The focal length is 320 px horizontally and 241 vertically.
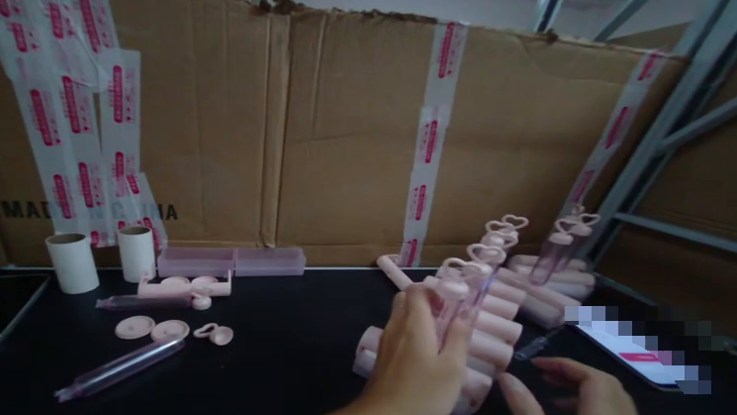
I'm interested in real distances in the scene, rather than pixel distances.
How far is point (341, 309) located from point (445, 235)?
0.884ft

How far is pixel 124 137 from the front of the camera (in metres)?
0.385

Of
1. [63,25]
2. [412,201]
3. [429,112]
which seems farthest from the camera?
[412,201]

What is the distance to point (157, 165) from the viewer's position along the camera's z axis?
1.363ft

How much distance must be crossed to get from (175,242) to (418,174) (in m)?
0.430

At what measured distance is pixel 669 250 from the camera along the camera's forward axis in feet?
2.277

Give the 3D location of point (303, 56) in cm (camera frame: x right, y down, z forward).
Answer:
(-8.8, -26.0, 42.9)

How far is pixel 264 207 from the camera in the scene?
0.498m

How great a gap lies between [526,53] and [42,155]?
0.691 metres

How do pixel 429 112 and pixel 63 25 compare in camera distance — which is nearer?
pixel 63 25

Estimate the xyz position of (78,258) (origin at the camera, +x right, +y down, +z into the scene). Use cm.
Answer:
(-38.3, 8.9, 36.2)

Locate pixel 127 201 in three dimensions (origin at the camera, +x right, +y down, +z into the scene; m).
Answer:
(-0.353, -0.013, 0.420)

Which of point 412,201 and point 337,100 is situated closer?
point 337,100

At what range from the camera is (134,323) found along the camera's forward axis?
0.323 m

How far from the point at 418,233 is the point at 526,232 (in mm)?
236

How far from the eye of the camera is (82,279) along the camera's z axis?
36.8 cm

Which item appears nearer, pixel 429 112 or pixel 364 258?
pixel 429 112

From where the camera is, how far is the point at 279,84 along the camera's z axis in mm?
432

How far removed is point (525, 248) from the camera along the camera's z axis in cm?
70.4

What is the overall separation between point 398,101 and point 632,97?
40.4 centimetres

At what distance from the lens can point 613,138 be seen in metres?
0.666

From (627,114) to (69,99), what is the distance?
0.846 m

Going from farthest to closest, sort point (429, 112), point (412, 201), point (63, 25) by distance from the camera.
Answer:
point (412, 201)
point (429, 112)
point (63, 25)
